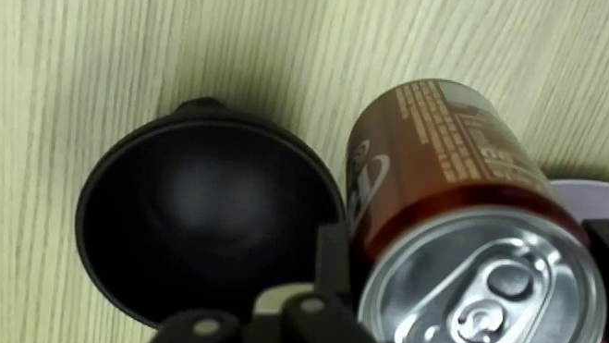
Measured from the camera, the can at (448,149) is 6.4 in away.
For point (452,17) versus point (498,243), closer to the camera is point (498,243).
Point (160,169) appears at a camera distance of 13.3 in.
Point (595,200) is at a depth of 15.1 in.
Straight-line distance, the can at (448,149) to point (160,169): 8.1 in.
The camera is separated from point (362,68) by 13.5 in.
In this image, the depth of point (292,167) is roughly 13.1 in.
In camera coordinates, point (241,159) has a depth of 13.4 in.
